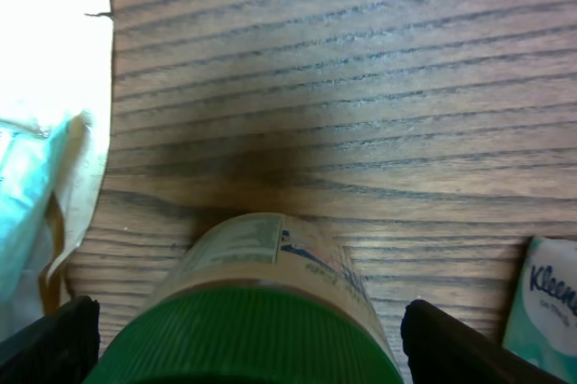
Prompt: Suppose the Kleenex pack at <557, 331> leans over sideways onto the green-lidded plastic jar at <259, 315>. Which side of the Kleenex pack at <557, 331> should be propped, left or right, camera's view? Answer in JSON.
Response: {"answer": "left"}

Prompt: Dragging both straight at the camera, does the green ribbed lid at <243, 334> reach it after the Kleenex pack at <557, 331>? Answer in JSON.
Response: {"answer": "no"}

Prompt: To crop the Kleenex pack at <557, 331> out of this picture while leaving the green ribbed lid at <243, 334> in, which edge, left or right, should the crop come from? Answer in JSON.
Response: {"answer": "right"}

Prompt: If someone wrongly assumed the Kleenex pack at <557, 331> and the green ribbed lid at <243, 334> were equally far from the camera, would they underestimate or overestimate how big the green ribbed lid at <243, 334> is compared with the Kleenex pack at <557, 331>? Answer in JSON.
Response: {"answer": "overestimate"}

